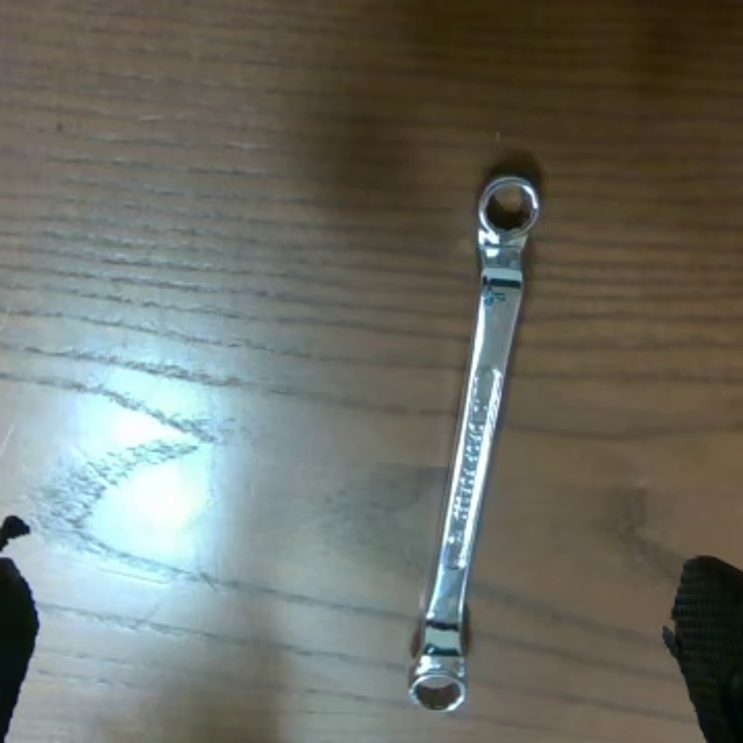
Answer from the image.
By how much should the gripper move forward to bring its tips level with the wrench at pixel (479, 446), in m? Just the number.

0.090

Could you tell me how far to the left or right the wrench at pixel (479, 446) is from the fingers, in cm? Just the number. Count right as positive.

3.7

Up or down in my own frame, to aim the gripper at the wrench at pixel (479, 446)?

down

